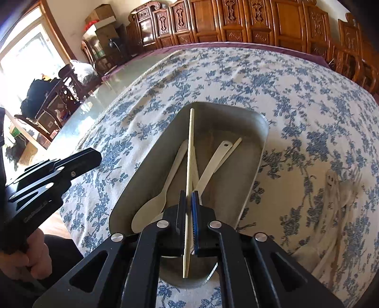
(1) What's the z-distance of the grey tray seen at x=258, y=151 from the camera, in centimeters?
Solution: Approx. 18.9 cm
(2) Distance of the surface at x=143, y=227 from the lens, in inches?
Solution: Approx. 6.1 in
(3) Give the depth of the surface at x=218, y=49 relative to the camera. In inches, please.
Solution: Approx. 18.6 in
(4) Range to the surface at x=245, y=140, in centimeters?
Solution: Approx. 20.2 cm
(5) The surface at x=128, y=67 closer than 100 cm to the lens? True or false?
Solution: True
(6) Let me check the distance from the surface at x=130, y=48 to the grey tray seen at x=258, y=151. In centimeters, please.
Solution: Approx. 200.9 cm
